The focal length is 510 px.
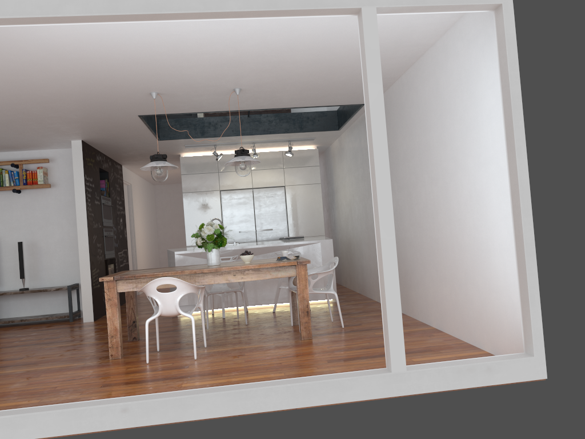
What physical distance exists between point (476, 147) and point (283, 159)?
5.36 meters

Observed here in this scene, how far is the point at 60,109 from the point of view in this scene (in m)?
5.41

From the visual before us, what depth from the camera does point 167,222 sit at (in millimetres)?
13097

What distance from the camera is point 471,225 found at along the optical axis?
389cm

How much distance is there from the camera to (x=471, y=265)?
393 cm

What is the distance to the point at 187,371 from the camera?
3.90 meters

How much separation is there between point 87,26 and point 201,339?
10.0ft

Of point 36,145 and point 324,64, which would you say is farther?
point 36,145

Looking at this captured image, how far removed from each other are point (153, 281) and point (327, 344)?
158 centimetres

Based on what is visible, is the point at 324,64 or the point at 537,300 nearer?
the point at 537,300

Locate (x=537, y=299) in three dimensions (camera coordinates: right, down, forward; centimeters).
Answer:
(148, 49, 307)

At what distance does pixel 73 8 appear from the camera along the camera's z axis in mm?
2833

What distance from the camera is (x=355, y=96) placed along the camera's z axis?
19.1 feet

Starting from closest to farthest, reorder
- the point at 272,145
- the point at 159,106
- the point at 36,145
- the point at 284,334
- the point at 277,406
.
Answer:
1. the point at 277,406
2. the point at 284,334
3. the point at 159,106
4. the point at 36,145
5. the point at 272,145

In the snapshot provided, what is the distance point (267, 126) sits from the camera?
760cm

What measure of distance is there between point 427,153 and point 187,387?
9.46 ft

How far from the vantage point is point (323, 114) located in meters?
7.69

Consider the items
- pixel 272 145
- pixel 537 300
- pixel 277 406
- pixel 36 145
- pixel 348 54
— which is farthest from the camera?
pixel 272 145

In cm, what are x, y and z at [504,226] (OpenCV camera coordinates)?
(143, 5, 340)

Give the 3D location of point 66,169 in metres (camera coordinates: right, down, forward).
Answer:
(-3.34, -0.74, 7.50)

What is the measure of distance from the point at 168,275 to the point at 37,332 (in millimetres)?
2839

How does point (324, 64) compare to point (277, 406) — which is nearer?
point (277, 406)

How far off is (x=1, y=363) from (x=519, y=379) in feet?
14.5
